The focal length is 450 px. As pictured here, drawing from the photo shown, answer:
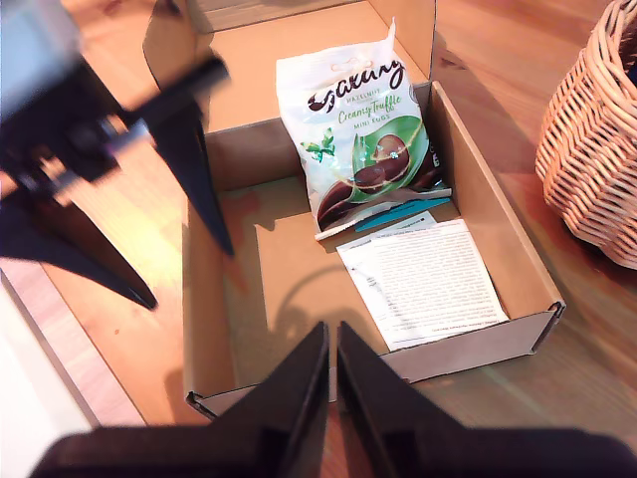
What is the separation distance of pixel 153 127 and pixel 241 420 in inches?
7.23

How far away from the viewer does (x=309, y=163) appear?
335mm

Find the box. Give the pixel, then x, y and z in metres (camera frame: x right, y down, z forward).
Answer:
(468, 349), at (0.080, 0.060, 0.252)

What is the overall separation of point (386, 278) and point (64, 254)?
20.3 cm

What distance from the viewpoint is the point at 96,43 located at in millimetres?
558

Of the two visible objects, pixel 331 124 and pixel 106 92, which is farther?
pixel 331 124

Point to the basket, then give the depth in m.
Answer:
[597,139], 0.252 m

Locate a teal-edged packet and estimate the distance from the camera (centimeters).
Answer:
(403, 211), 35.7 centimeters

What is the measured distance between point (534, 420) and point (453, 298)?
0.287 ft

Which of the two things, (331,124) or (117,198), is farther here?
(117,198)

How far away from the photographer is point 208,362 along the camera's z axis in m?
0.258

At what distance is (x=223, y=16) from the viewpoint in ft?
1.758

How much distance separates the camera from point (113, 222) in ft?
1.274

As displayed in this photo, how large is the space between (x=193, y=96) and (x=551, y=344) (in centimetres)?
25.9

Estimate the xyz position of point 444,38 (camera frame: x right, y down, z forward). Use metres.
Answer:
(0.126, -0.215, 0.480)

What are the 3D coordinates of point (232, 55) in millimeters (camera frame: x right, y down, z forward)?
(-103, -207, 502)

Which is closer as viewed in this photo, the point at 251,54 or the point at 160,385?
the point at 160,385

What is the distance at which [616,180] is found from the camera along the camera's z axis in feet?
0.816

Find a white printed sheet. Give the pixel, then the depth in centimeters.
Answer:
[423,280], 32.2 centimeters

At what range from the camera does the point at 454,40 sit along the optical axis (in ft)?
1.564

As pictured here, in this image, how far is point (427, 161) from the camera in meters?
0.338
